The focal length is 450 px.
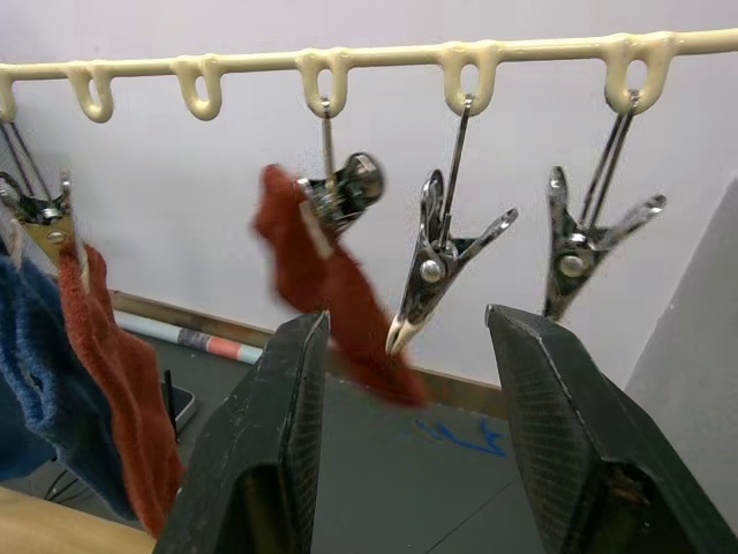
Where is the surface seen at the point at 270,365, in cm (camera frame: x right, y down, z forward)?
(-1.7, 1.5, 7.6)

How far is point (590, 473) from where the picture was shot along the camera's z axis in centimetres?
6.1

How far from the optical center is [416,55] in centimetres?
14.6

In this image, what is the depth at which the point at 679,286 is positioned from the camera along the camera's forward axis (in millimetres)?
813

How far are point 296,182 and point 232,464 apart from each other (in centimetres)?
16.2

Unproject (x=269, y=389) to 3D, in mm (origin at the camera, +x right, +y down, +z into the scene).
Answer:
(-16, 18, 70)

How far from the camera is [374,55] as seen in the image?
15.0 centimetres

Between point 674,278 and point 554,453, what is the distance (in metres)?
0.903

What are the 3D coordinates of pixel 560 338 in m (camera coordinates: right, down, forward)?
(0.033, 0.011, 0.078)

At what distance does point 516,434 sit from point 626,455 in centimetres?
3.0

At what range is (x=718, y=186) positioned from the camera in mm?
700

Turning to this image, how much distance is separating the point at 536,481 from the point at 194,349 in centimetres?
132.6

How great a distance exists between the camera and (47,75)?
0.641 feet

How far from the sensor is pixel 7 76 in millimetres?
194

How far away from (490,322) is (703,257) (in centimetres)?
83.9

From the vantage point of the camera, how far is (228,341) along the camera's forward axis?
1.277 metres

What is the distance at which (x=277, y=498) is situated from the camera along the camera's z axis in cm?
6.2

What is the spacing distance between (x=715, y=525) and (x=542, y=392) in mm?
27
